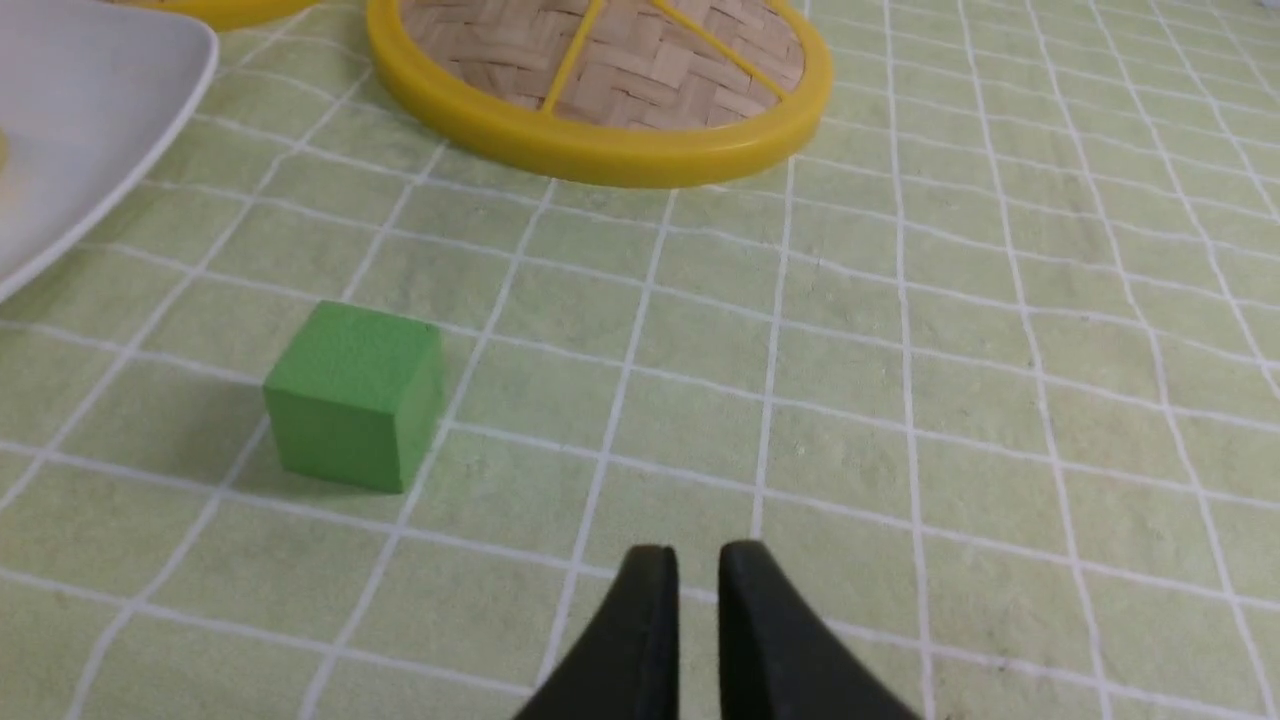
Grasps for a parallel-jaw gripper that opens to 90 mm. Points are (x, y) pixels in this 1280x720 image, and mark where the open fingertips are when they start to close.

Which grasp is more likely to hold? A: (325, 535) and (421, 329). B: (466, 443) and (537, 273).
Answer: A

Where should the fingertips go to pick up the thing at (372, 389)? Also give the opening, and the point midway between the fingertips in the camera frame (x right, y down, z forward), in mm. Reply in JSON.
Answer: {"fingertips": [[227, 384], [497, 463]], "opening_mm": 81, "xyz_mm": [-84, 13, 258]}

